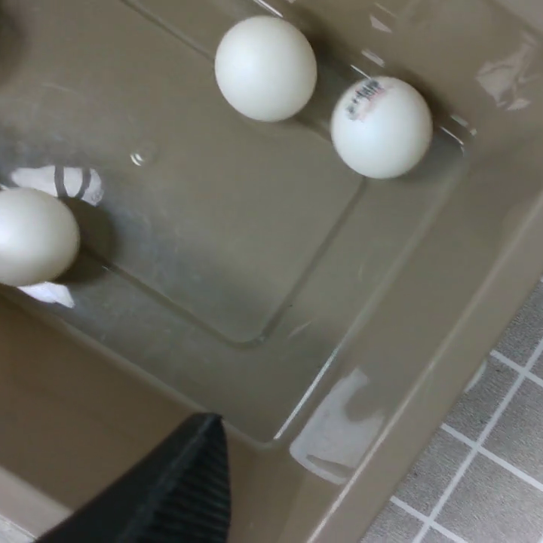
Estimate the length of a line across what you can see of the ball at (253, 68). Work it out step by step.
Real span ≈ 4.0 cm
Edges: (215, 68), (316, 68)
Span in the image = 316 − 215 = 101 px
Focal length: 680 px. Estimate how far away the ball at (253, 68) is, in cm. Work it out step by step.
Depth = focal length × real span / span in the image = 680 × 4.0 / 101 = 26.9 cm
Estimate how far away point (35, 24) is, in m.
0.296
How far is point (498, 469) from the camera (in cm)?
30.9
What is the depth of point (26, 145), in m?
0.297
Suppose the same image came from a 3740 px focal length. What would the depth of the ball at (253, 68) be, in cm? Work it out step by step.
Depth = focal length × real span / span in the image = 3740 × 4.0 / 101 = 148.1 cm
